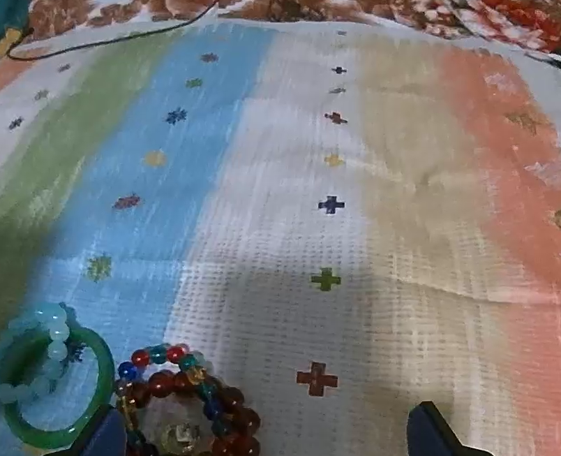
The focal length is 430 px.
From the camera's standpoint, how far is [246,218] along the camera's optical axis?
27.6 centimetres

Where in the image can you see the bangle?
(51, 437)

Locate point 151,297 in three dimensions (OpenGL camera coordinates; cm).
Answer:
(-7.5, -3.9, -23.9)

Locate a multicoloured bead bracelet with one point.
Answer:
[167,357]

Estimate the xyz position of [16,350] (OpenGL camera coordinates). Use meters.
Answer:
(-0.160, -0.068, -0.216)

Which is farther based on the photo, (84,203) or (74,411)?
(84,203)

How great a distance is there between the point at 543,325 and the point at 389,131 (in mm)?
199

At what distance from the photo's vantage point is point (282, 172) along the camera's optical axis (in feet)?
1.01

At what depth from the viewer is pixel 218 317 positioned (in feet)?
0.74

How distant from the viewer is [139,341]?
0.22m

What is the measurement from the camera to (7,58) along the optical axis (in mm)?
552

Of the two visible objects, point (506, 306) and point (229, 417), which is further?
point (506, 306)

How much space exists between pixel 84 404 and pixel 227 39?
443 mm

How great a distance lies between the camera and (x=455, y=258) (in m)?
0.25

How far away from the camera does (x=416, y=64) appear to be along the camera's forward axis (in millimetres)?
449

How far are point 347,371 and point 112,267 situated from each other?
0.513ft

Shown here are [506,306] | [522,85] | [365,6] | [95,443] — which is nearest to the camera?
[95,443]

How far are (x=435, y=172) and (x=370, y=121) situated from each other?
0.08m

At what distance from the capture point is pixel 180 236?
0.883 feet
